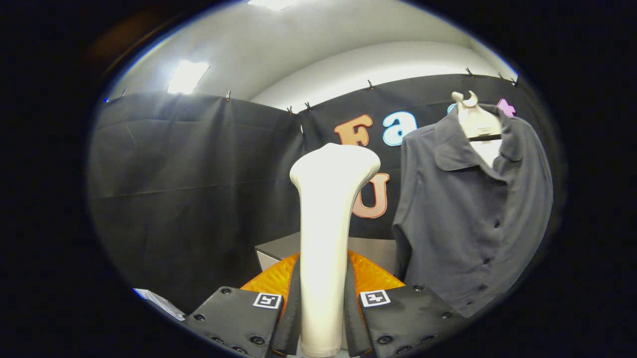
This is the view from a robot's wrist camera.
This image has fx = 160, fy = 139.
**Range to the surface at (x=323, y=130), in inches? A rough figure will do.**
Depth: 52in.

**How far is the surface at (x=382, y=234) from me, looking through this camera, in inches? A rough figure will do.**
About 39in from the camera.

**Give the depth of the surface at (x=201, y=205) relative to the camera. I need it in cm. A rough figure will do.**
The surface at (x=201, y=205) sits about 68cm away.

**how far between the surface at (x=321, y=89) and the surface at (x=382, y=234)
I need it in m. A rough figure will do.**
~1.75m

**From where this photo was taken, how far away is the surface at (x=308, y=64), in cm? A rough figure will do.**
Close to 165cm.

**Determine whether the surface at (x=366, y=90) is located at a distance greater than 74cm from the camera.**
yes

